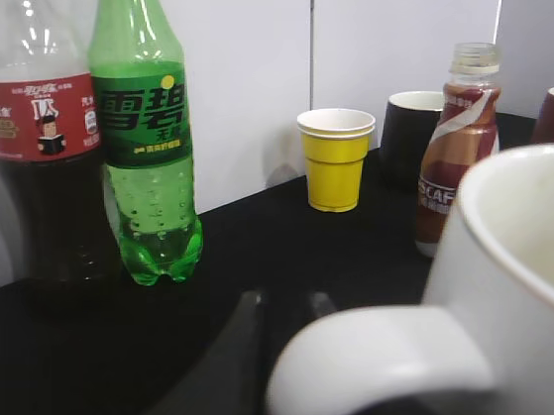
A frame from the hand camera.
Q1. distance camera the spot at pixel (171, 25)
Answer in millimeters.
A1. 387 mm

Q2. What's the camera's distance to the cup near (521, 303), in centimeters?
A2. 6.4 cm

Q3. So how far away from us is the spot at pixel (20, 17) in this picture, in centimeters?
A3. 27.9 cm

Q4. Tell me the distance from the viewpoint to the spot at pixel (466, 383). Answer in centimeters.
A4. 6.9 cm

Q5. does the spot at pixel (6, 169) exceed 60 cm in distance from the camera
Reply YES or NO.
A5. NO

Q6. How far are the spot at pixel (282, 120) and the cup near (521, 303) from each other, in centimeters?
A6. 44.9 cm

